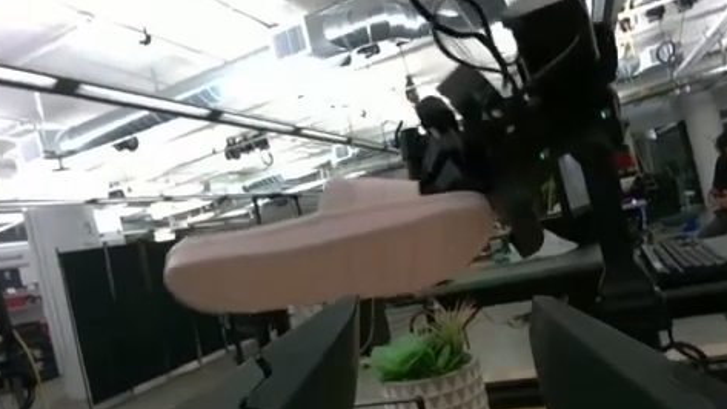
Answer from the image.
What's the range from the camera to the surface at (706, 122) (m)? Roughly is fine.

4.52 metres.

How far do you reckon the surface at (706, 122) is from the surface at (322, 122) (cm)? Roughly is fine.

373 centimetres.

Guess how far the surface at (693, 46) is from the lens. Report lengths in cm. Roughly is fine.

448 centimetres.

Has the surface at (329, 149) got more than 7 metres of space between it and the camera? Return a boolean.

False

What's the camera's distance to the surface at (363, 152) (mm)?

5340 millimetres.

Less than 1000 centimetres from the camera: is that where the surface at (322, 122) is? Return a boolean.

True

